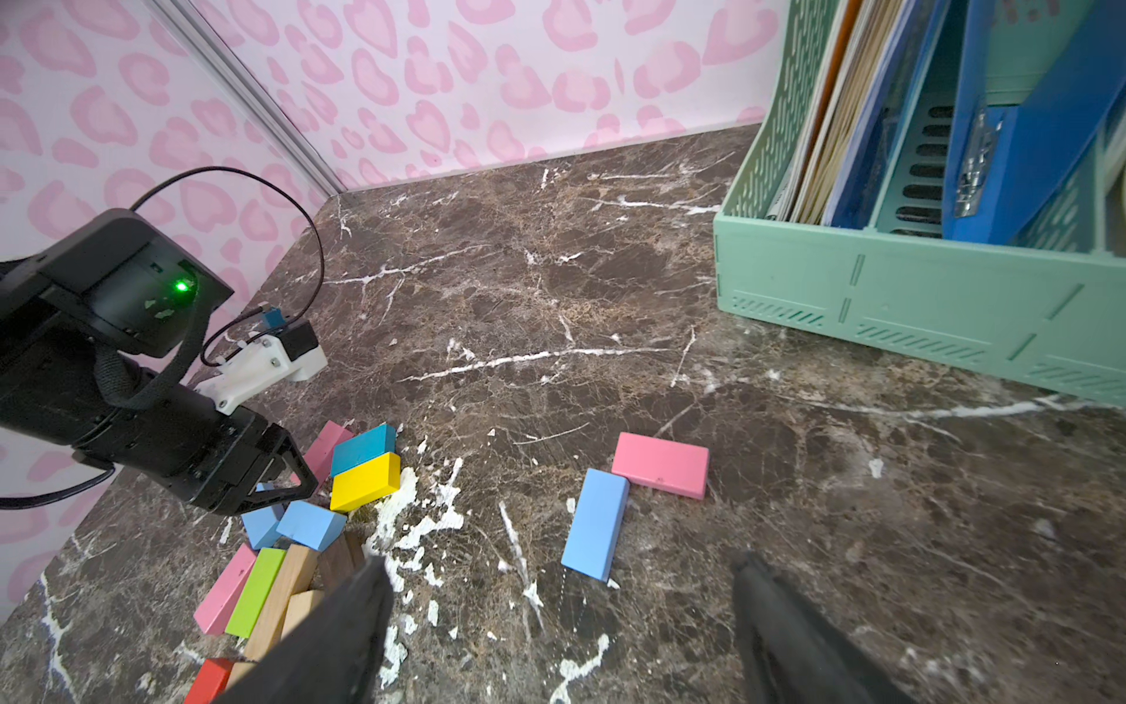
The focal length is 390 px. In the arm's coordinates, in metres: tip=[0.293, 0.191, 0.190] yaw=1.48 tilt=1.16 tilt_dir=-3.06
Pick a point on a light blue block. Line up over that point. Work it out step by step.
Light blue block: at (311, 526)
Where the gripper would land: (669, 639)
Offset right in the picture ≈ -0.290 m
Offset up in the picture ≈ 0.078 m
Picture right, in the arm's axes = (cos(yaw), sin(yaw)) = (cos(1.48), sin(1.48)) = (0.091, 0.996)
Picture up, in the arm's axes = (-sin(yaw), cos(yaw)) = (-0.996, 0.091)
Move = offset right × picture right + offset up × picture up = -0.290 × (0.091, 0.996) + 0.078 × (-0.996, 0.091) = (-0.104, -0.282) m
New position = tip + move = (0.293, 0.191) + (-0.104, -0.282) = (0.189, -0.091) m
Distance to move = √((-0.104)² + (-0.282)²) = 0.301 m
Lined up already (within 0.02 m)? 0.301 ≥ 0.02, so no
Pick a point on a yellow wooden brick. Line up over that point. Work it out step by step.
Yellow wooden brick: at (369, 480)
Where the gripper would land: (669, 639)
Offset right in the picture ≈ -0.238 m
Offset up in the picture ≈ 0.109 m
Picture right, in the arm's axes = (cos(yaw), sin(yaw)) = (cos(1.48), sin(1.48)) = (0.091, 0.996)
Picture up, in the arm's axes = (-sin(yaw), cos(yaw)) = (-0.996, 0.091)
Move = offset right × picture right + offset up × picture up = -0.238 × (0.091, 0.996) + 0.109 × (-0.996, 0.091) = (-0.130, -0.227) m
New position = tip + move = (0.293, 0.191) + (-0.130, -0.227) = (0.163, -0.036) m
Distance to move = √((-0.130)² + (-0.227)²) = 0.262 m
Lined up already (within 0.02 m)? 0.262 ≥ 0.02, so no
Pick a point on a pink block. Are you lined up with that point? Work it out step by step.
Pink block: at (666, 465)
Where the gripper would land: (669, 639)
Offset right in the picture ≈ 0.015 m
Offset up in the picture ≈ 0.088 m
Picture right, in the arm's axes = (cos(yaw), sin(yaw)) = (cos(1.48), sin(1.48)) = (0.091, 0.996)
Picture up, in the arm's axes = (-sin(yaw), cos(yaw)) = (-0.996, 0.091)
Move = offset right × picture right + offset up × picture up = 0.015 × (0.091, 0.996) + 0.088 × (-0.996, 0.091) = (-0.086, 0.023) m
New position = tip + move = (0.293, 0.191) + (-0.086, 0.023) = (0.207, 0.214) m
Distance to move = √((-0.086)² + 0.023²) = 0.089 m
Lined up (within 0.02 m)? 0.089 ≥ 0.02, so no
